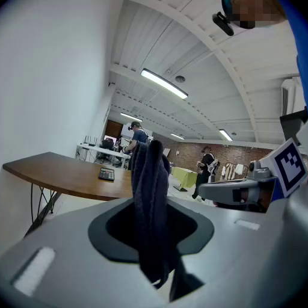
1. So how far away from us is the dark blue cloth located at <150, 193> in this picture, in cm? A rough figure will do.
9 cm
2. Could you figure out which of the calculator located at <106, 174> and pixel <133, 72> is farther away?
Pixel <133, 72>
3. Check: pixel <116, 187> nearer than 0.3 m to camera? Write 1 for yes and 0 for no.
0
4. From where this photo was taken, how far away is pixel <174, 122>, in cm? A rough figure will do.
403 cm
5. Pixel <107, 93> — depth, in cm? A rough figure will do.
217 cm
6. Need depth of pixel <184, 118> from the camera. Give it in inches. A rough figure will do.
140 in
